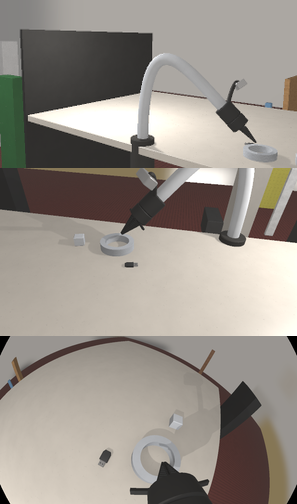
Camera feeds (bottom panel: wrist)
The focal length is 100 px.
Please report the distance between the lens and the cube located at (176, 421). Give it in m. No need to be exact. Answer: 0.26 m
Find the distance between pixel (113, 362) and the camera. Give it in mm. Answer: 432 mm
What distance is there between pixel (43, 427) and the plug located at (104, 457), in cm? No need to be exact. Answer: 20 cm
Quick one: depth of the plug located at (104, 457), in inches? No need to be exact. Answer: 7 in
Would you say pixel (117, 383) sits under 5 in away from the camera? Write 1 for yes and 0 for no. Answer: 0
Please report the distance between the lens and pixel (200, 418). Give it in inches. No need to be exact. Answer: 14 in
